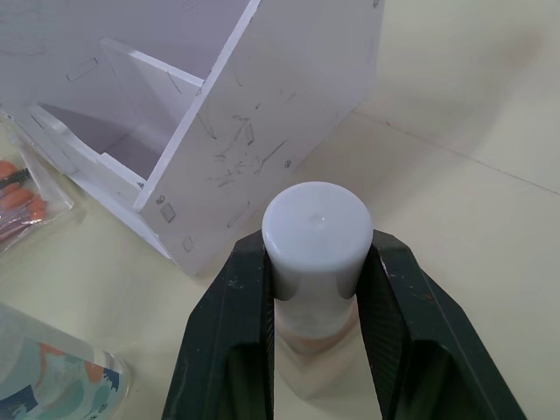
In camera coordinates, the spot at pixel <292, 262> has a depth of 0.07 m.
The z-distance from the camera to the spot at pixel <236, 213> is 0.19 m.
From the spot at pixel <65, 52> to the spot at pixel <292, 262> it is 0.19 m.
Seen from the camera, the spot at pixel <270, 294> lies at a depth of 0.07 m.
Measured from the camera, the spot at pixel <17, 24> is 0.16 m away.
